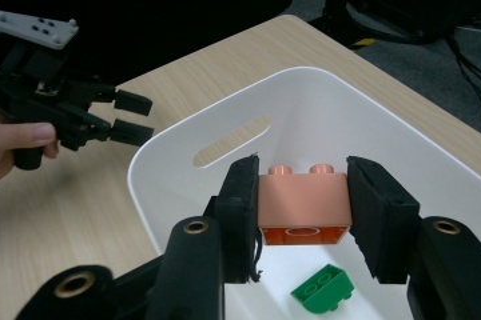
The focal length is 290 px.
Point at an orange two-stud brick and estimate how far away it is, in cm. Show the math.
Position in the image: (301, 207)
Edge pixels: (304, 174), (304, 244)
Size in the image = 244 − 174 = 70 px
Real size ≈ 2.5 cm
Distance from the camera = focal length × real size ÷ size in the image = 290 × 2.5 ÷ 70 = 10.4 cm
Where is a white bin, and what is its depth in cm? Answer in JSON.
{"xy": [148, 194], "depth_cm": 20.8}
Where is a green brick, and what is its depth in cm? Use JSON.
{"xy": [324, 287], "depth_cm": 25.4}
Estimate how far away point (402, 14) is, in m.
1.572
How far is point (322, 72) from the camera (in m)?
0.247
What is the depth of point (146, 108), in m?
0.361
